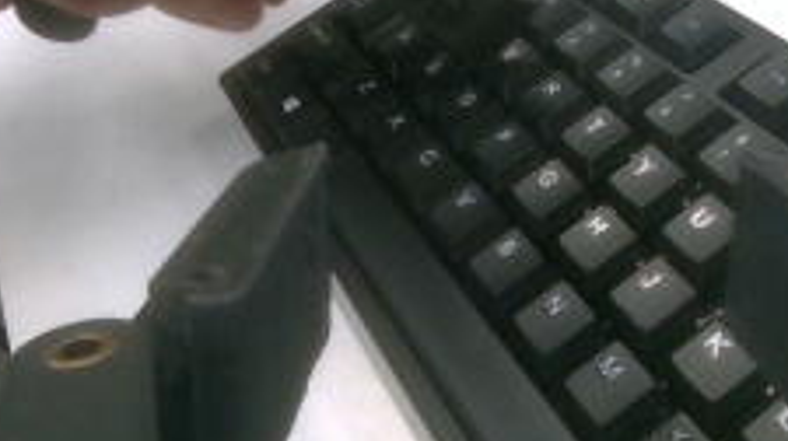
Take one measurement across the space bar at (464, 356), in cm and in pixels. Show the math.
True size ≈ 1.6 cm
Edges: (433, 379), (493, 337)
Size in the image = √((493 - 433)² + (379 - 337)²) = 73 px
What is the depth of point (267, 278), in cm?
7.4
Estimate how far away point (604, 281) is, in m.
0.17
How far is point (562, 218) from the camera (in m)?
0.18
